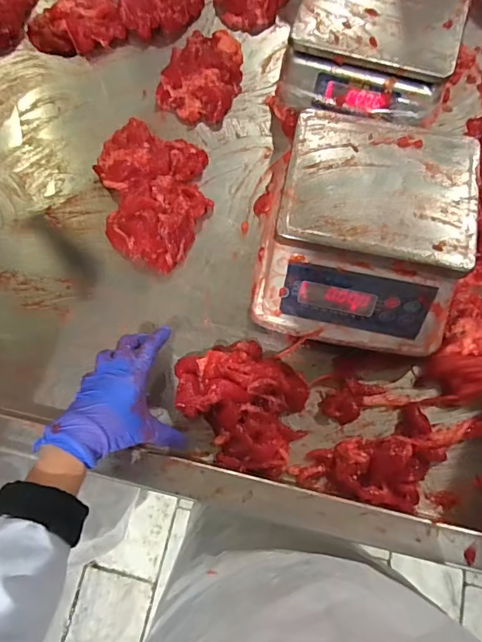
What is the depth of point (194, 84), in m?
0.697
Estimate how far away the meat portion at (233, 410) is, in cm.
53.7
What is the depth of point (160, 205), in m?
0.605
